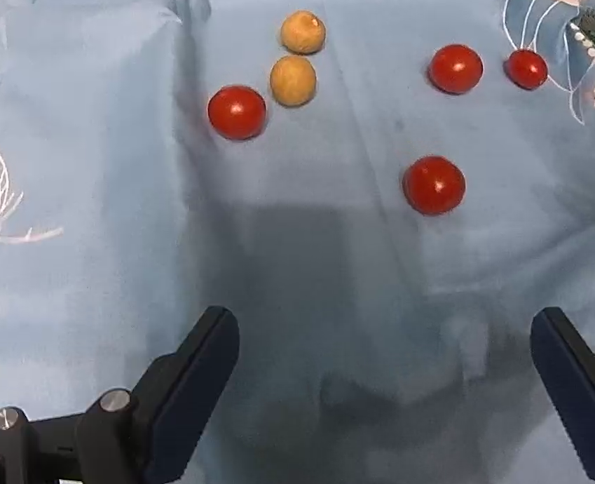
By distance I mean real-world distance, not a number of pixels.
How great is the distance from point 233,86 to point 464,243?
13.4cm

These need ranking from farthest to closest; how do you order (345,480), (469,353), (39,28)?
(39,28) → (469,353) → (345,480)

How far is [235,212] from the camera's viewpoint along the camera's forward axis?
0.618ft

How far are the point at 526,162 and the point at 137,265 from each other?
0.21 meters

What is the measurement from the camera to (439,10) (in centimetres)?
27.7

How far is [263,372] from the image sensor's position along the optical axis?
15.5 centimetres

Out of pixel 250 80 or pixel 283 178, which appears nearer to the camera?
pixel 283 178

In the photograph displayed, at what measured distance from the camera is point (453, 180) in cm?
18.3

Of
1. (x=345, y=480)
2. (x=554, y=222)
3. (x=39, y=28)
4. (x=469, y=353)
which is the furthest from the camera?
(x=39, y=28)

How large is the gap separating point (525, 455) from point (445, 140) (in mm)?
164

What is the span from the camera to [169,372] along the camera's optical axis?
9.0 centimetres

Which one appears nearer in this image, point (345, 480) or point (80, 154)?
point (345, 480)

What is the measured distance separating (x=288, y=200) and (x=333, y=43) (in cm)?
12.3

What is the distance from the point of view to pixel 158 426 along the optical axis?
7.5 centimetres

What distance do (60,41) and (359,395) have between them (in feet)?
0.84

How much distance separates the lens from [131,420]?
0.247 feet

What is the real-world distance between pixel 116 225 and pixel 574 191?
0.779ft

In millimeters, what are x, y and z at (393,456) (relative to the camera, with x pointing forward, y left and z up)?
(134, -29, -75)

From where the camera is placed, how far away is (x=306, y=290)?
173 mm

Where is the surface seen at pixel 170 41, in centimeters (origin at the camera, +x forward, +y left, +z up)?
(20.3, 7.1, 10.2)

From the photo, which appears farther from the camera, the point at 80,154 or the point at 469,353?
the point at 80,154

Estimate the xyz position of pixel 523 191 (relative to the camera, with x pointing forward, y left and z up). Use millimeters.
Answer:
(204, -119, 26)

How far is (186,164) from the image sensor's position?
0.546ft
